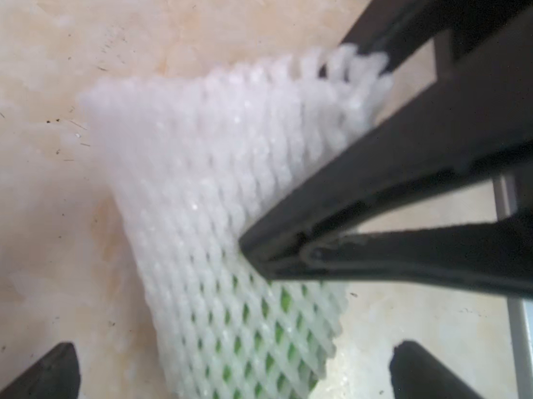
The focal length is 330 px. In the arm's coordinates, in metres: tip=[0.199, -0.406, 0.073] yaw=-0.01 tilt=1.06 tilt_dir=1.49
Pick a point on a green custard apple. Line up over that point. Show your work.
Green custard apple: pixel (263, 342)
Going straight down, the gripper lands at: (234, 360)
Error right in the image ≈ 0.008 m
Error up in the image ≈ 0.004 m
Image right, in the arm's axes = (cos(yaw), sin(yaw)) = (cos(-0.01), sin(-0.01)) = (1.000, -0.010)
Image up, in the arm's axes = (-sin(yaw), cos(yaw)) = (0.010, 1.000)
Move = error right × image right + error up × image up = 0.008 × (1.000, -0.010) + 0.004 × (0.010, 1.000) = (0.008, 0.004) m
Goal = tip + move = (0.199, -0.406) + (0.008, 0.004) = (0.207, -0.402) m
Distance to move = √(0.008² + 0.004²) = 0.009 m
Already lined up (within 0.02 m)? 0.009 < 0.02, so yes
